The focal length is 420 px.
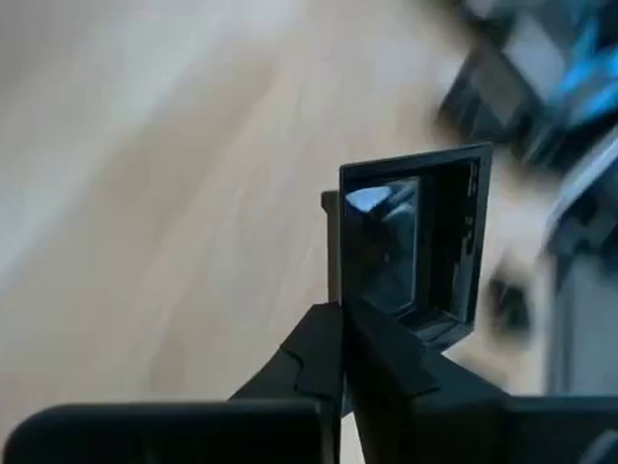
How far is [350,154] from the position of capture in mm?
333

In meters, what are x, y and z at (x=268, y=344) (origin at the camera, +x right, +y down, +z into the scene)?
(-0.024, 0.065, 0.239)

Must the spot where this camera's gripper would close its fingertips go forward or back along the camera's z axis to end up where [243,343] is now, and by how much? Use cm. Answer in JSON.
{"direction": "forward", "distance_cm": 12.0}

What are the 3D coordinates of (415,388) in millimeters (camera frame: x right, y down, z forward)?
(15, 23, 60)

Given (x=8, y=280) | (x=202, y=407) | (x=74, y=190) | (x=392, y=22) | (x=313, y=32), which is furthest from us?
(x=392, y=22)

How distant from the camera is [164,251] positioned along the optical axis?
21.8 cm

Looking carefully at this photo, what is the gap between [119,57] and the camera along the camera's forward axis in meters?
0.234

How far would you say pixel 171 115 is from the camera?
0.802ft

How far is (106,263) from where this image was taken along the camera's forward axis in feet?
0.650

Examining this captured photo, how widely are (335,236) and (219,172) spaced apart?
0.166 m

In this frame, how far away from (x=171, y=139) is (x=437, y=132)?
0.281 m

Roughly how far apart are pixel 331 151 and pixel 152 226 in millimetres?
154

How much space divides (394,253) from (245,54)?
0.227 m

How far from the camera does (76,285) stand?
0.188 metres

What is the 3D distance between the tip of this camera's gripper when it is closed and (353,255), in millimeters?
15

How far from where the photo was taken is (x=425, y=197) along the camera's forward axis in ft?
0.410

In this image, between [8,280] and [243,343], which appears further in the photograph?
[243,343]

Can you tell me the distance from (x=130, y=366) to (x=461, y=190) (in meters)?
0.164

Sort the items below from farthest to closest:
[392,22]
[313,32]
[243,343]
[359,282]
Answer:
1. [392,22]
2. [313,32]
3. [243,343]
4. [359,282]

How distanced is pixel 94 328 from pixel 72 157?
0.278 feet

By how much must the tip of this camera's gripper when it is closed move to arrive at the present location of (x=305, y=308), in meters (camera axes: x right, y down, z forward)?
(-0.009, 0.028, 0.153)

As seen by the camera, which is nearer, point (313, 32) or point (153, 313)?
point (153, 313)

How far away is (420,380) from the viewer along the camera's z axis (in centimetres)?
6.3

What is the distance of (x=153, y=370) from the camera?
19.7 centimetres

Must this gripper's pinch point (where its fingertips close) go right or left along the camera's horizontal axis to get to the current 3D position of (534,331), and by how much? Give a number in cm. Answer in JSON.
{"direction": "right", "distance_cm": 22.1}

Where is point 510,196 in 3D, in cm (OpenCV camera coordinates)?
(22.8, -4.0, 47.8)

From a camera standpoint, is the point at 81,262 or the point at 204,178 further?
the point at 204,178
